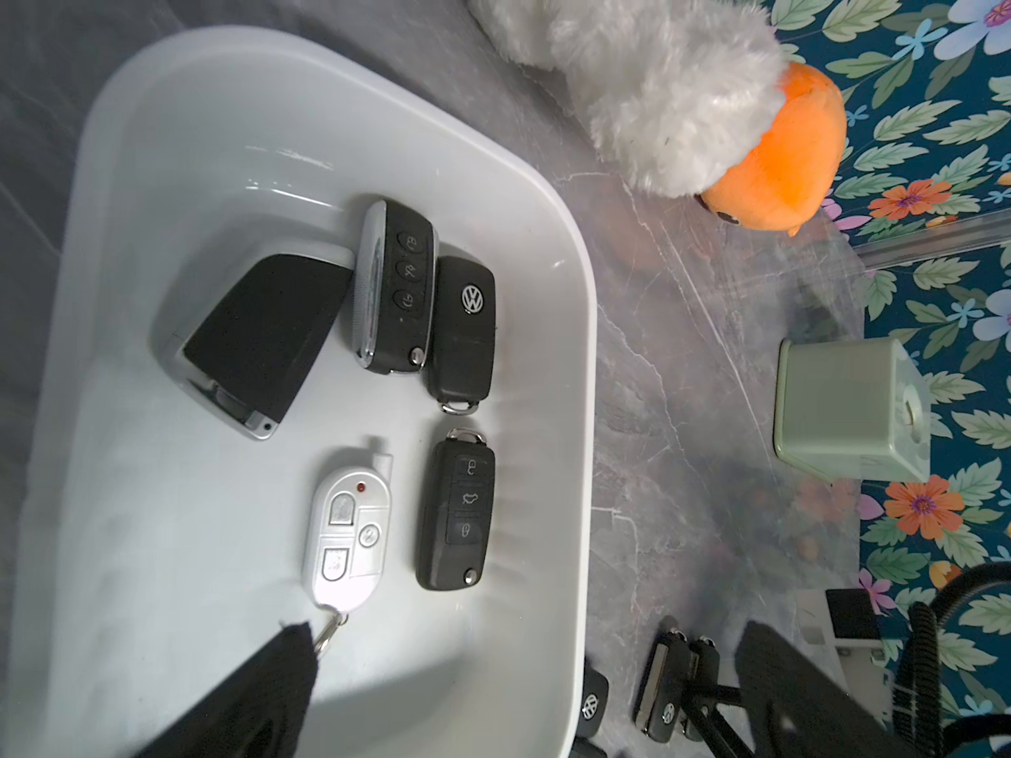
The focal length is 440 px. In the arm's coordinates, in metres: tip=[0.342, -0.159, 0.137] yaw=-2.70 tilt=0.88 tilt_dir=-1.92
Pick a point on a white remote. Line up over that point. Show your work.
White remote: pixel (347, 533)
Spot straight below the gripper: (357, 554)
Gap right in the picture ≈ -0.004 m
Gap up in the picture ≈ 0.008 m
Picture right, in the arm's axes = (cos(yaw), sin(yaw)) = (cos(-2.70), sin(-2.70)) = (-0.904, -0.427)
Picture up, in the arm's axes = (-sin(yaw), cos(yaw)) = (0.427, -0.904)
Move = gap right × picture right + gap up × picture up = -0.004 × (-0.904, -0.427) + 0.008 × (0.427, -0.904) = (0.007, -0.006) m
Target = tip + move = (0.342, -0.159) + (0.007, -0.006) = (0.349, -0.165) m
Distance to move = √(0.007² + (-0.006)²) = 0.009 m
Lined up to begin with (within 0.02 m)? 0.009 < 0.02, so yes
